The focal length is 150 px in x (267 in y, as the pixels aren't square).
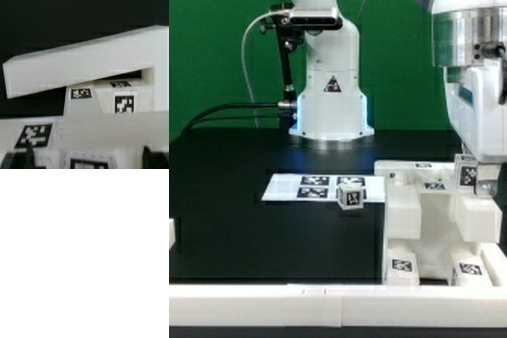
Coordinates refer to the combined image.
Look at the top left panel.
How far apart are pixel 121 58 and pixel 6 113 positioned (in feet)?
0.461

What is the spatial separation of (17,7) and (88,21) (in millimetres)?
80

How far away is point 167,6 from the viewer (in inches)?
6.72

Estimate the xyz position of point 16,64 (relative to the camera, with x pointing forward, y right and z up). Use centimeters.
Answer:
(14.3, -6.7, 1.1)

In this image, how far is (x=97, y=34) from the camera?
0.170m

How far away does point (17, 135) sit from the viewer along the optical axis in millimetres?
85

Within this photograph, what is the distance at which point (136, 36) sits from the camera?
0.148 m

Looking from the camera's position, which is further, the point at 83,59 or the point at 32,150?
the point at 83,59

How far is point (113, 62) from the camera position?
0.151 m

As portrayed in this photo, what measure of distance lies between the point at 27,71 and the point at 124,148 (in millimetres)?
104

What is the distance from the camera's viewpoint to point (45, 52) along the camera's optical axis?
0.155 metres

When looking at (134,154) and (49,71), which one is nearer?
(134,154)

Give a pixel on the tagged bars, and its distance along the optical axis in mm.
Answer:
[34, 134], 90 mm

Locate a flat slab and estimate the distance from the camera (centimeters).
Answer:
(85, 59), 14.9 centimeters

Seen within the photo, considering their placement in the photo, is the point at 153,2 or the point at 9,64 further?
the point at 153,2

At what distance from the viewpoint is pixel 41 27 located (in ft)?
0.542

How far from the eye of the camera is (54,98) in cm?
17.8

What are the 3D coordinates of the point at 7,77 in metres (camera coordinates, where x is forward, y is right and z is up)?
(0.144, -0.077, 0.004)

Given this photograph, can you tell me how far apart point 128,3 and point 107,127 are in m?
0.102
